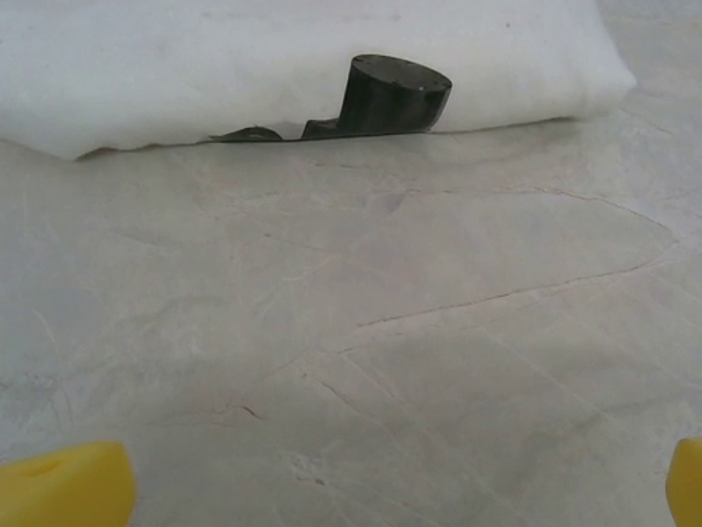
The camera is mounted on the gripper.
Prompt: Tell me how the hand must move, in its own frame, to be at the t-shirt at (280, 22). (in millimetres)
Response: 40 millimeters to the left, then 68 millimeters up, then 136 millimeters forward

